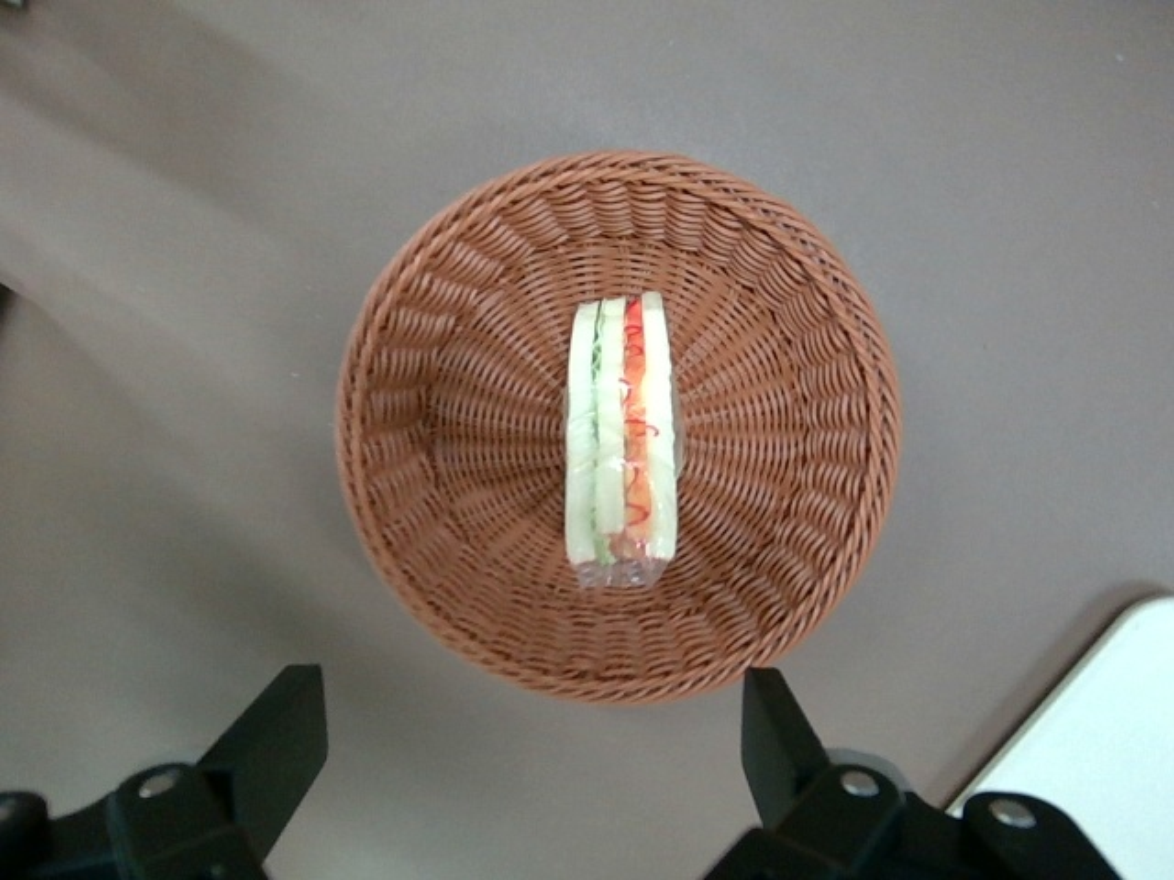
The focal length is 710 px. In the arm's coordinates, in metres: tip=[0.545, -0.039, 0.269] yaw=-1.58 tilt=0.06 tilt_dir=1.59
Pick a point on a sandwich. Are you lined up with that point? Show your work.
Sandwich: pixel (620, 440)
Spot straight below the gripper: (583, 513)
Error right in the picture ≈ 0.016 m
Error up in the picture ≈ 0.028 m
Picture right, in the arm's axes = (cos(yaw), sin(yaw)) = (cos(-1.58), sin(-1.58)) = (-0.009, -1.000)
Picture up, in the arm's axes = (-sin(yaw), cos(yaw)) = (1.000, -0.009)
Move = error right * picture right + error up * picture up = 0.016 * (-0.009, -1.000) + 0.028 * (1.000, -0.009) = (0.028, -0.016) m
New position = tip + move = (0.545, -0.039) + (0.028, -0.016) = (0.573, -0.055) m
Distance to move = sqrt(0.028^2 + (-0.016)^2) = 0.032 m
Lined up (within 0.02 m)? 0.032 >= 0.02, so no
